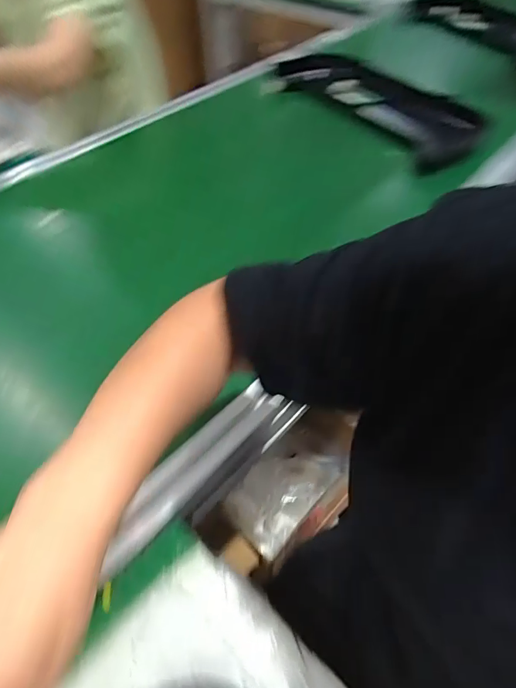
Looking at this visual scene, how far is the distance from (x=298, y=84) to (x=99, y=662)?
111.9 cm

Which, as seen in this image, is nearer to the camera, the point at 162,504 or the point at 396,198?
the point at 162,504

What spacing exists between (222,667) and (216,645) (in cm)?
1.5

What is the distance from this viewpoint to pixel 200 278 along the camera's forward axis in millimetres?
957

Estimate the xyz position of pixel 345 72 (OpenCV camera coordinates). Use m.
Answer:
(0.198, -0.613, 0.981)

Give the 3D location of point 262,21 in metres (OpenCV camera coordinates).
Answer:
(0.023, -1.465, 1.973)

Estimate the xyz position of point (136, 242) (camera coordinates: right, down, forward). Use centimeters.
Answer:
(-24.9, -20.8, 89.2)

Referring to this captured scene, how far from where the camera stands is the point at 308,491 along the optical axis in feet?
3.391

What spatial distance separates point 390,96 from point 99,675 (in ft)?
3.431

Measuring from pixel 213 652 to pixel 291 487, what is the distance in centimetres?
72.6

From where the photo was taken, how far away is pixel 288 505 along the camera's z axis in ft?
3.353

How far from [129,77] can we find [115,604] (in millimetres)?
1198

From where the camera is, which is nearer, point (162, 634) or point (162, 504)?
point (162, 634)

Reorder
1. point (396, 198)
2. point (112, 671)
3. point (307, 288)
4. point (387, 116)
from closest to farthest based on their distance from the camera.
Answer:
point (307, 288)
point (112, 671)
point (396, 198)
point (387, 116)

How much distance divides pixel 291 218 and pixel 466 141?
1.095ft

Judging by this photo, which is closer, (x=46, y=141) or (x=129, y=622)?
(x=129, y=622)

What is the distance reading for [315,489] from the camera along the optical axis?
1.038 metres

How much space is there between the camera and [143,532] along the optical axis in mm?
387

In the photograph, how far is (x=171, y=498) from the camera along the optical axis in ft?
1.331

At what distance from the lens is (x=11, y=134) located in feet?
3.305

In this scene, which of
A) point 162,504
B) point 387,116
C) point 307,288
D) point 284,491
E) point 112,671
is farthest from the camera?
point 284,491

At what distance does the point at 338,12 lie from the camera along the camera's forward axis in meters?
1.441

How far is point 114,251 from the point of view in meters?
0.886
